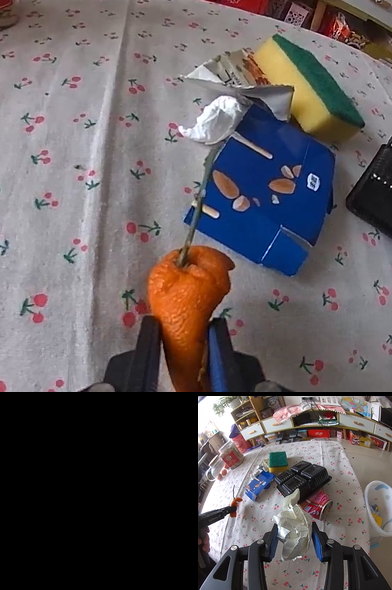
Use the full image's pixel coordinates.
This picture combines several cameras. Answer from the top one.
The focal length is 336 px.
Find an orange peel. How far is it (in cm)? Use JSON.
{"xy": [188, 301], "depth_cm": 11.5}
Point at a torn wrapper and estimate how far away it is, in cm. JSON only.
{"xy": [236, 69], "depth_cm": 22.4}
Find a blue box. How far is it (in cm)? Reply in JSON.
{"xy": [262, 191], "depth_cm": 17.4}
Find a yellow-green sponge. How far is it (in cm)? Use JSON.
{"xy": [309, 82], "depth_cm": 19.8}
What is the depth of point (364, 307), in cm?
18.0
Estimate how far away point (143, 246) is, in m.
0.164
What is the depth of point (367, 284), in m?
0.187
